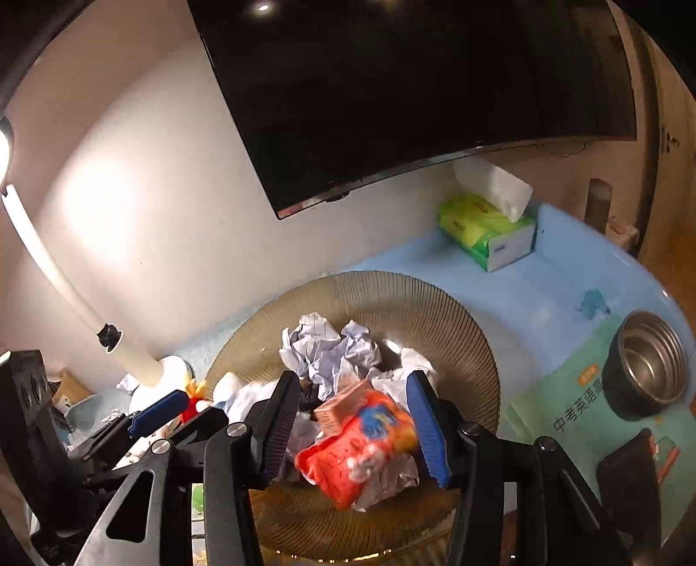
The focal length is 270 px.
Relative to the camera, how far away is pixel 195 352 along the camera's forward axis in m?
0.40

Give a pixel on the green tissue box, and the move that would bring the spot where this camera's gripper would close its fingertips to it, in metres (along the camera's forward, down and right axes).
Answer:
(483, 231), offset (0.188, -0.140, 0.176)

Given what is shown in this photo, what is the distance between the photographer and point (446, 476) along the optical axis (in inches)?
2.39

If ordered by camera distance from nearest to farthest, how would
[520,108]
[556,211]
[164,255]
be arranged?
1. [520,108]
2. [556,211]
3. [164,255]

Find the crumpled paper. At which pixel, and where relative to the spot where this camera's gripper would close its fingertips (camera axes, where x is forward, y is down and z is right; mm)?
(326, 348), offset (140, 4, -26)

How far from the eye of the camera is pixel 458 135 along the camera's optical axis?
0.23m

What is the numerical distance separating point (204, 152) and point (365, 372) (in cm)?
32.1

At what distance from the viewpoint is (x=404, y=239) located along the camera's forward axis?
436 mm

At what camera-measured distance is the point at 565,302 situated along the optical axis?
0.27 metres

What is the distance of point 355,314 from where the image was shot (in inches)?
11.85

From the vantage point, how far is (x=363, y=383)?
0.699ft

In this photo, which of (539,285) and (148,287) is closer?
(539,285)

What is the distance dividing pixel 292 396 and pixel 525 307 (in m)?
0.30

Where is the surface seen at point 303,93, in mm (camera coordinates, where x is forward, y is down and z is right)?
(175, -186, -41)

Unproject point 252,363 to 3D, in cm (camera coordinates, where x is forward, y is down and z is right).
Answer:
(28.9, 6.3, -11.3)

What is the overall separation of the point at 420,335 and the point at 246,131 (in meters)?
0.25

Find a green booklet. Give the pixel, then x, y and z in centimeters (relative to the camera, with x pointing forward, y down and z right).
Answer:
(570, 405), at (17.6, 9.1, 20.5)

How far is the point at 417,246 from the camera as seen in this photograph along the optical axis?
42.6 centimetres

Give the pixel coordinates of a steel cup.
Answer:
[648,366]

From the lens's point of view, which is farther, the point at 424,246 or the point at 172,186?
the point at 424,246

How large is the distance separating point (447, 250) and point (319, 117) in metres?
0.28
